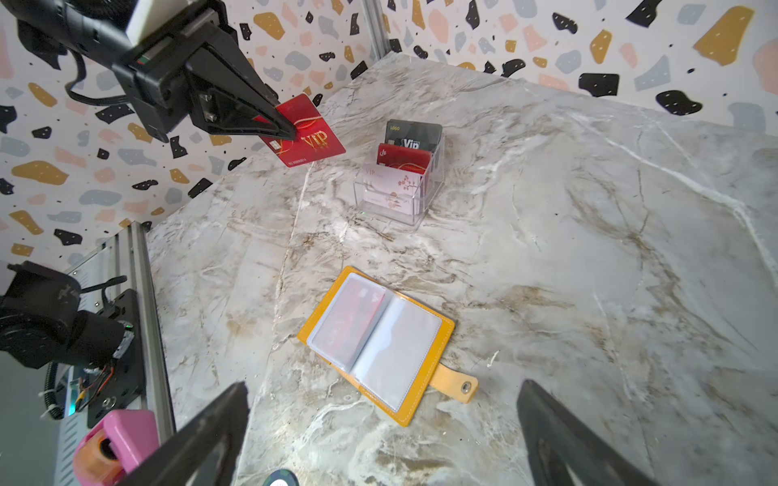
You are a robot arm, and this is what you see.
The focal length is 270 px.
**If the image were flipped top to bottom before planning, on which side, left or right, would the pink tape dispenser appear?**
Left

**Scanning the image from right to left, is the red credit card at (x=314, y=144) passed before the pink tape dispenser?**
Yes

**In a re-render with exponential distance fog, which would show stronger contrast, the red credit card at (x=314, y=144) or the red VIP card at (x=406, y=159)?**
The red credit card

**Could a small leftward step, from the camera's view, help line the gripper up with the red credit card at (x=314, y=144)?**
Yes

